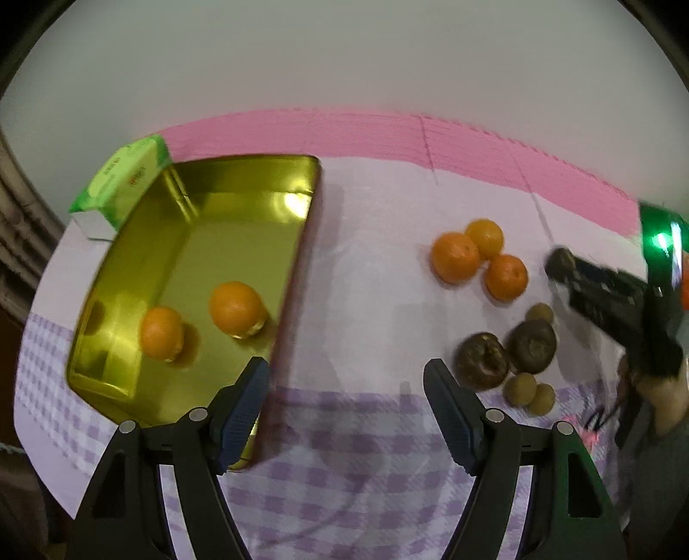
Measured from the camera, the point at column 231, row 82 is 30.8 cm away.
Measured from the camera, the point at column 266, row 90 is 33.0 cm away.
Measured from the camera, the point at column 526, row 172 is 31.2 cm away.
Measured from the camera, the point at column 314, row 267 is 22.6 cm away.
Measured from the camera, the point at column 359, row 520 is 12.4 cm away.
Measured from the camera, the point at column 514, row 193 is 28.8 cm away.
